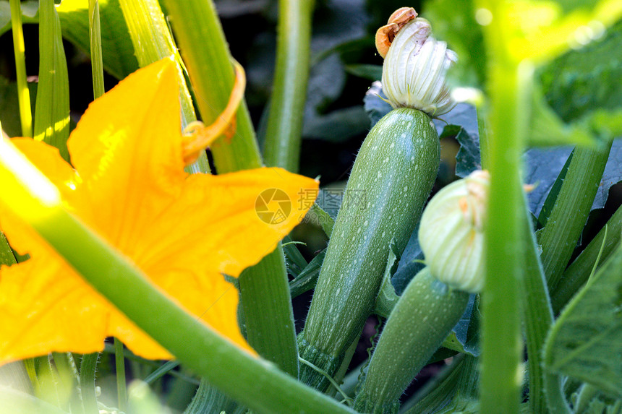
the small green zucchini at <367, 235> width, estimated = 1.7 inches
the cream colored flower bud at <456, 233> camera range = 14.2 inches
the thick green stem at <574, 203> grip opening = 0.7 inches
the cream colored flower bud at <456, 233> estimated length = 1.9 inches
the small green zucchini at <367, 235> tip-to-tip length = 6.7 inches
camera depth of the small green zucchini at <367, 235> = 19.2 inches
distance from camera to the thick green stem at <574, 203> = 18.4 inches
